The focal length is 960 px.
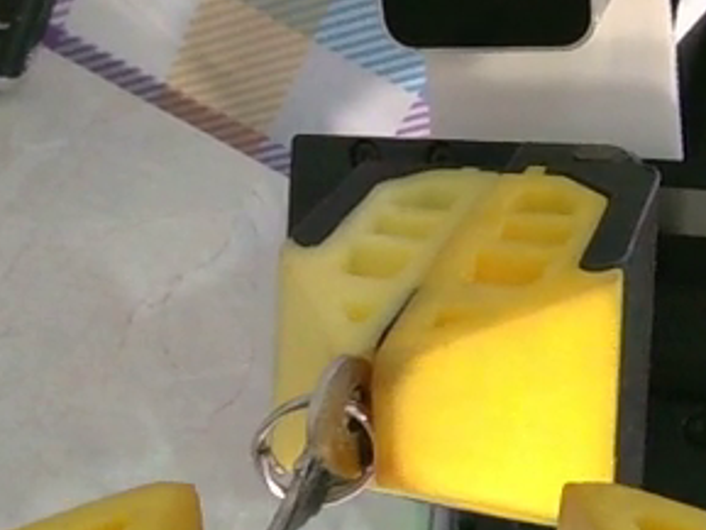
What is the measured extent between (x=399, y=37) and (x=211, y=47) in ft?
1.830

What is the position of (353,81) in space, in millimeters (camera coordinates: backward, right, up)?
(-712, 0, 138)

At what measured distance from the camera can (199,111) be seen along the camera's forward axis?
747 millimetres

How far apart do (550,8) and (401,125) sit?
554 mm

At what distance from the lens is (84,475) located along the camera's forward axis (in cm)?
42.1

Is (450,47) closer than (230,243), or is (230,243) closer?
(450,47)

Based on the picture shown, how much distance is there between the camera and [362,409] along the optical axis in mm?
113

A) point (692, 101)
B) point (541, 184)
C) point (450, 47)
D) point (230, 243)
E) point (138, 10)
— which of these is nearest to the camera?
point (541, 184)

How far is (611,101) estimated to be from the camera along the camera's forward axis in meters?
0.189

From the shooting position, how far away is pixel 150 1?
709mm

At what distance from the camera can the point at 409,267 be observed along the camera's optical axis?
0.134 m

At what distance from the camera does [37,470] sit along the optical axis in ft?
1.353

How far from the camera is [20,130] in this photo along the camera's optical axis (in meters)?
0.585

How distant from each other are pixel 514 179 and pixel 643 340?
0.108ft

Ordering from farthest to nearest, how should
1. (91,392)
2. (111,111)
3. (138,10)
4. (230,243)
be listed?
1. (138,10)
2. (111,111)
3. (230,243)
4. (91,392)

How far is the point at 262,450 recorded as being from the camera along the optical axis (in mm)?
134

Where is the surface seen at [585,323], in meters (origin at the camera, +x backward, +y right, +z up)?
(-0.122, 0.029, -0.007)

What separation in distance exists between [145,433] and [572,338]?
0.361m

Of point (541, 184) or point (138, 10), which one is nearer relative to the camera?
point (541, 184)

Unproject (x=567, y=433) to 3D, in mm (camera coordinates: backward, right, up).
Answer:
(-121, 27, -21)

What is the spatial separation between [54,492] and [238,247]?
0.726 feet

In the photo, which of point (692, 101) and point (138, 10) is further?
point (138, 10)
